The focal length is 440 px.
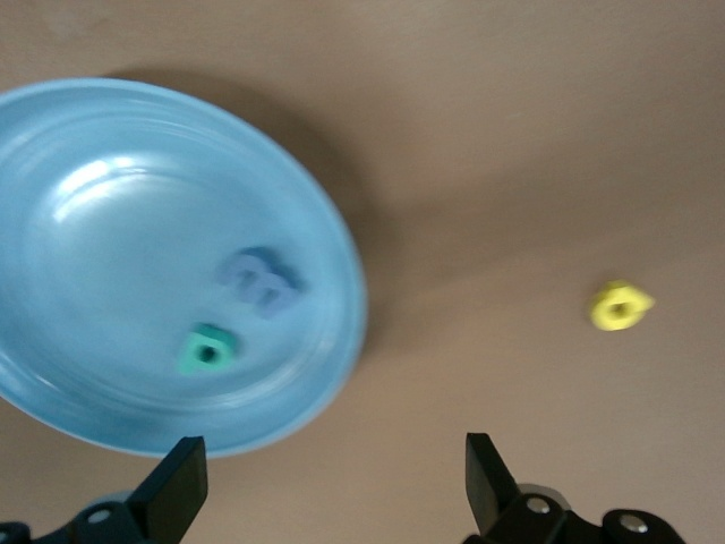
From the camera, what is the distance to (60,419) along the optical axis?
9.18 inches

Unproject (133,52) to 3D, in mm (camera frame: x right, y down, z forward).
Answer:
(-95, -91, 177)

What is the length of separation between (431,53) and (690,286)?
0.623ft

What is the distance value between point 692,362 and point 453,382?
0.481 ft

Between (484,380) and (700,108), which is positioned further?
(484,380)

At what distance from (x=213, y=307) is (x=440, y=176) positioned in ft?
0.436

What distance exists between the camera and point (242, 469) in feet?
0.953

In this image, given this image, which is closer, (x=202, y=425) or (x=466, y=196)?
(x=466, y=196)

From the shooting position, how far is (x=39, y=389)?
0.229 m

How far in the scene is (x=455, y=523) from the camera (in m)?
0.326

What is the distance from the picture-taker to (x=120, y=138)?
0.187 metres

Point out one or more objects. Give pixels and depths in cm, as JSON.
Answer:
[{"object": "blue plate", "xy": [67, 204], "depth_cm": 20.1}]

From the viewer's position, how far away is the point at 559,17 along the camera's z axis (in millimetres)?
178

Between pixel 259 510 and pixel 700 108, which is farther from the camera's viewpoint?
pixel 259 510

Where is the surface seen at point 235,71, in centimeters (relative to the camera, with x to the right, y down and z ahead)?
(-5.5, -8.5, 18.2)

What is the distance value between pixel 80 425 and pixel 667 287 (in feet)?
1.084

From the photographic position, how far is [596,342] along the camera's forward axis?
0.255 meters

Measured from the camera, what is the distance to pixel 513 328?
0.247m
